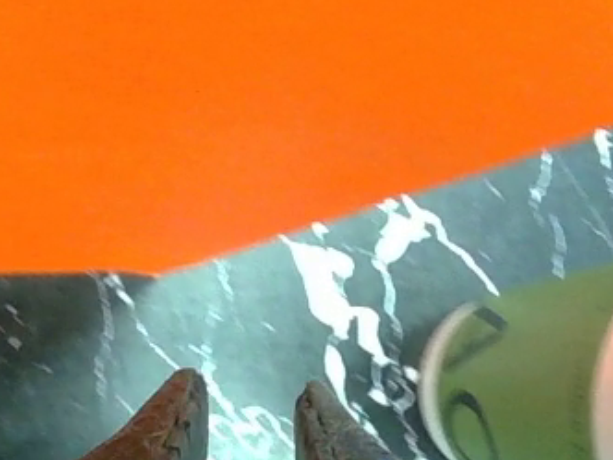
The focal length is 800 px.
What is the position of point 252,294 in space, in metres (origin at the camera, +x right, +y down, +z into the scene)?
(-0.017, 0.020, 0.242)

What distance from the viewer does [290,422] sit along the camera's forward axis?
0.791 ft

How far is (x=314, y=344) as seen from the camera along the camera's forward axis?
0.811ft

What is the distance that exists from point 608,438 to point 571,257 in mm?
134

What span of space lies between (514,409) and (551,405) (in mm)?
18

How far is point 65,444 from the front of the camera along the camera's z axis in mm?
216

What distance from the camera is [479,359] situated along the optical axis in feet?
0.731

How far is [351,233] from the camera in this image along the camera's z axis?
0.257 m

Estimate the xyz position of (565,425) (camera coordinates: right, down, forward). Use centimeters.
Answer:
(5.7, 4.3, 17.7)

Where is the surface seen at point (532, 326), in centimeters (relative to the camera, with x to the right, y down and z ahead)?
(5.7, 2.4, 20.3)

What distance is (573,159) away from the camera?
0.958 ft

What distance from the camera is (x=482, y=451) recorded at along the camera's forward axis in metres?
0.220

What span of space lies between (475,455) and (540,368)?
49 millimetres

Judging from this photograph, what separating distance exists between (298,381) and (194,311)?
0.128 ft

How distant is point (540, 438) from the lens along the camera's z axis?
0.617 ft

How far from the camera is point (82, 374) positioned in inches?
8.69

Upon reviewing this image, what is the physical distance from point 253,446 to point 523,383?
0.084 meters
